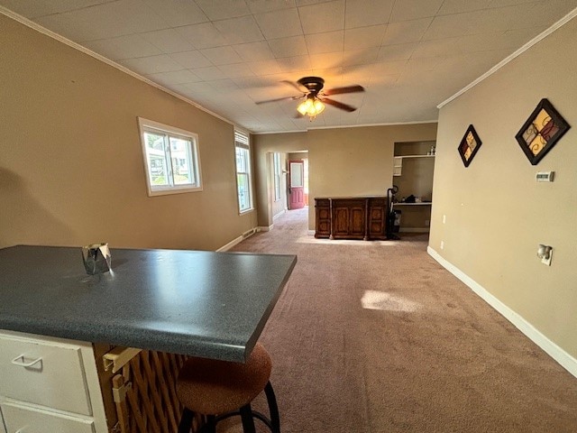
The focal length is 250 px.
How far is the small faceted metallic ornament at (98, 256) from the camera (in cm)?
109.5
